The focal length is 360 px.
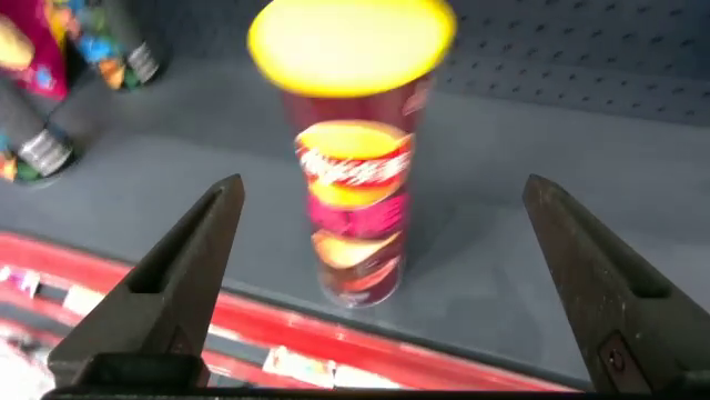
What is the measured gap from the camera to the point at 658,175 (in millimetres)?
360

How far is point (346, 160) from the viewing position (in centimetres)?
13.0

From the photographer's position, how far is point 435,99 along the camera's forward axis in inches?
17.08

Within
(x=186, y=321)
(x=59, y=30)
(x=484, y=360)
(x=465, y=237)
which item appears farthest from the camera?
(x=59, y=30)

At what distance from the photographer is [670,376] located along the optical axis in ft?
0.221

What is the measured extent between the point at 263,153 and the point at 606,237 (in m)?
0.348

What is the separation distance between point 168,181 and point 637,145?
490mm

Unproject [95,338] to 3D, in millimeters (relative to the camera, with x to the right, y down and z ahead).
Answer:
(-48, 26, 69)

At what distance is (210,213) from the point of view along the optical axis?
0.106 meters

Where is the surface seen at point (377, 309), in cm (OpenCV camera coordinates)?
(1.8, 8.2, 27.7)

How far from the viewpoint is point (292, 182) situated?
37.1 centimetres

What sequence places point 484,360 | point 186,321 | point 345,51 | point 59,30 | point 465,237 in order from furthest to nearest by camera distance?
point 59,30 → point 465,237 → point 484,360 → point 345,51 → point 186,321

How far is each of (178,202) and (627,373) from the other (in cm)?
36.2

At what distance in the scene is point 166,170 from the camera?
15.17 inches

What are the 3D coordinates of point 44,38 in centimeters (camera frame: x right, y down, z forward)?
(-34.6, -18.2, 41.1)

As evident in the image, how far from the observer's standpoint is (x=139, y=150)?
15.91 inches

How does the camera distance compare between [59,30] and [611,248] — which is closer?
[611,248]

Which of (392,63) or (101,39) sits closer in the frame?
(392,63)

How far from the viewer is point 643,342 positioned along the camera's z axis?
7.4cm

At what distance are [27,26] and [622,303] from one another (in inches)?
21.57

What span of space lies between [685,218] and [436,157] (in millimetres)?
226

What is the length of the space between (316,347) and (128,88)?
39.9 cm

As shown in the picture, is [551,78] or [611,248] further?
[551,78]
